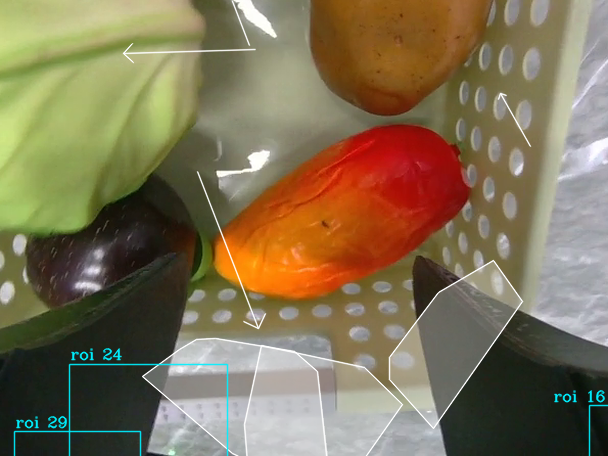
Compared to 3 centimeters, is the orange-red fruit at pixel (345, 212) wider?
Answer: yes
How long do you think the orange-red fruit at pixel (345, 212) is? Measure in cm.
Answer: 10 centimeters
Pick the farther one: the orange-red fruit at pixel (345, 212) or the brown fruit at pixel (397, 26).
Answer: the orange-red fruit
